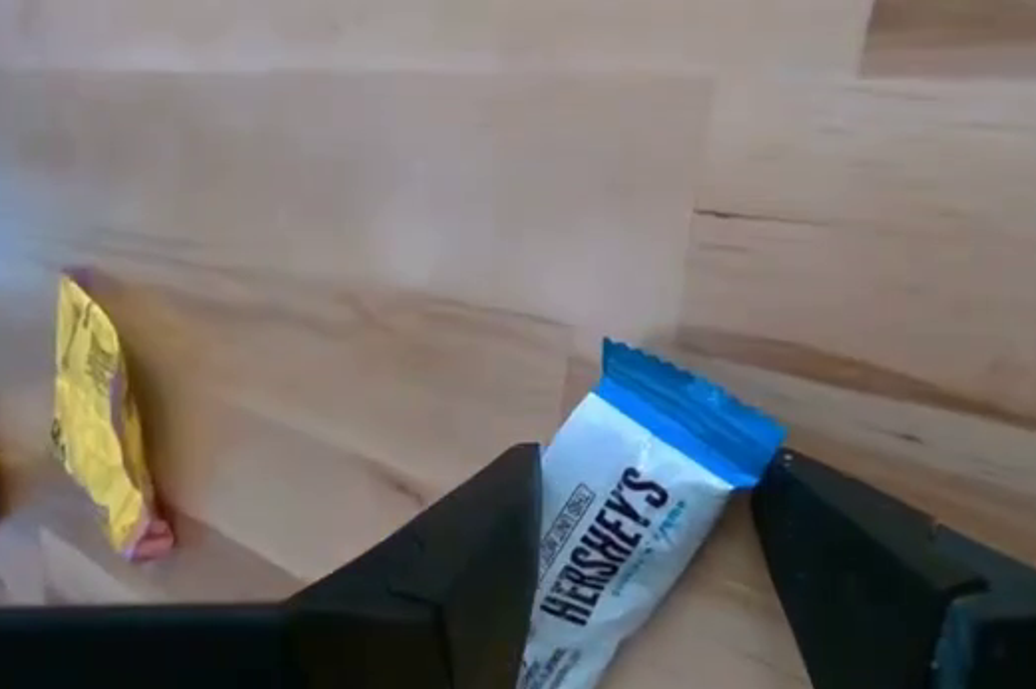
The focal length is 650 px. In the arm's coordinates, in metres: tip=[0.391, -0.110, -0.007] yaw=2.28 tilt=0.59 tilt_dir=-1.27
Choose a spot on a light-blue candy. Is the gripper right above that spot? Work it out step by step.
Light-blue candy: at (618, 538)
Going straight down, the gripper lands at: (663, 469)
Offset right in the picture ≈ 0.000 m
Offset up in the picture ≈ -0.008 m
Picture right, in the arm's axes = (cos(yaw), sin(yaw)) = (cos(2.28), sin(2.28)) = (-0.651, 0.759)
Picture up, in the arm's axes = (-sin(yaw), cos(yaw)) = (-0.759, -0.651)
Move = offset right × picture right + offset up × picture up = 0.000 × (-0.651, 0.759) + (-0.008) × (-0.759, -0.651) = (0.006, 0.005) m
Goal = tip + move = (0.391, -0.110) + (0.006, 0.005) = (0.397, -0.105) m
Distance to move = √(0.006² + 0.005²) = 0.008 m
Lined up (within 0.02 m)? 0.008 < 0.02, so yes
